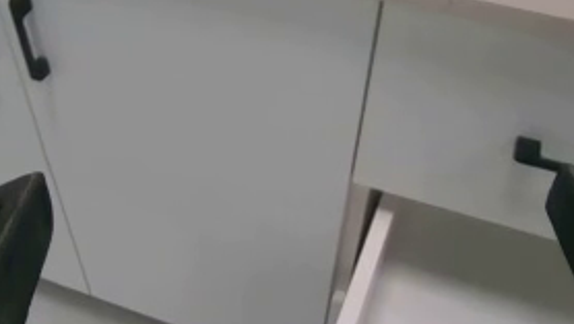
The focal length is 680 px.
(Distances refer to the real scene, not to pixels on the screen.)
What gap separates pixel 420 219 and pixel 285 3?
0.386 meters

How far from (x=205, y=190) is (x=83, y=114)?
0.151 m

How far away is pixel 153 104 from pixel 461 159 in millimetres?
295

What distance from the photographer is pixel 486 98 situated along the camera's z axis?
54.9 cm

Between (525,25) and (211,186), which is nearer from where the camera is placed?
(525,25)

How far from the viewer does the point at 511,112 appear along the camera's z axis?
551 millimetres

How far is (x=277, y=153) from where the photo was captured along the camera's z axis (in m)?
0.672

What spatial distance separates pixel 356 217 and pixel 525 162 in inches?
7.78

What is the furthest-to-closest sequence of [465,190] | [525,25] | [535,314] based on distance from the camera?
[535,314]
[465,190]
[525,25]

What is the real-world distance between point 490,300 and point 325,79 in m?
0.349

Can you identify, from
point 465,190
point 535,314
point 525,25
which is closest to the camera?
point 525,25

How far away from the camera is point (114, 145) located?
29.29 inches

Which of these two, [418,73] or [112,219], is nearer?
[418,73]

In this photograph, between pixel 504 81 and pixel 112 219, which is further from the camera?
pixel 112 219

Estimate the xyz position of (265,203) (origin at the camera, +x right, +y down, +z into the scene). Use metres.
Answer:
(-0.026, 0.044, 0.730)

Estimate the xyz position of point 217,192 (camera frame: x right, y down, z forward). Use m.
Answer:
(-0.078, 0.033, 0.743)

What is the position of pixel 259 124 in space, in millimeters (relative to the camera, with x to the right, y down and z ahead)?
(-29, -35, 651)

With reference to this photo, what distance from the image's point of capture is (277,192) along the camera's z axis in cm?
71.3

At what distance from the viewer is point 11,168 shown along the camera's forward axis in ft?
2.771

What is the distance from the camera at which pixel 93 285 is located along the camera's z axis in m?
0.990

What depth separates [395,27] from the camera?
532mm

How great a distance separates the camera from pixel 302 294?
0.830 meters

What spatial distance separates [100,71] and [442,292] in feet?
1.444
